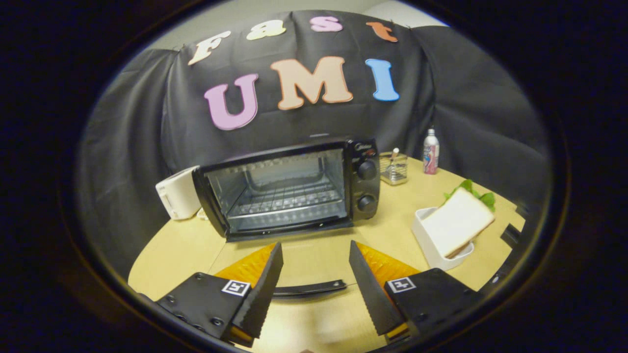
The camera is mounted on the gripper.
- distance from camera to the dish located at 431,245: 176 mm
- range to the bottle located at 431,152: 487 mm
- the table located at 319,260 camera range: 245 mm
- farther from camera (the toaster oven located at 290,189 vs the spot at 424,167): The spot at 424,167
